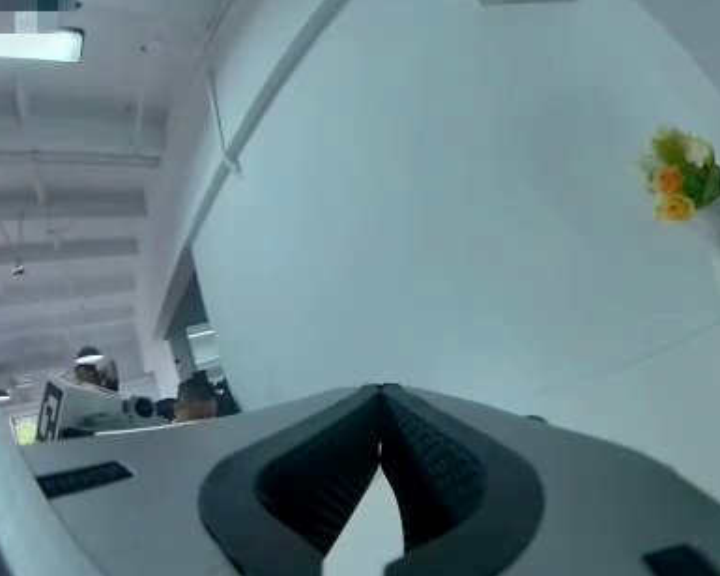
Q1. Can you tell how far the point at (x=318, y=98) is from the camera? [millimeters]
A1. 849 millimeters or so.

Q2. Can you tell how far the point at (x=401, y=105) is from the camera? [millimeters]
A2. 650 millimeters or so.

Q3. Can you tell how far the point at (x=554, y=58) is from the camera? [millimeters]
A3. 378 millimeters or so.

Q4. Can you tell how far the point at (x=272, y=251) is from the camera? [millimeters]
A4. 1187 millimeters or so.

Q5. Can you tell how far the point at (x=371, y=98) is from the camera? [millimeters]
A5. 707 millimeters or so.

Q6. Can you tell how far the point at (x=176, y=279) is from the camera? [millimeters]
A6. 2510 millimeters or so.

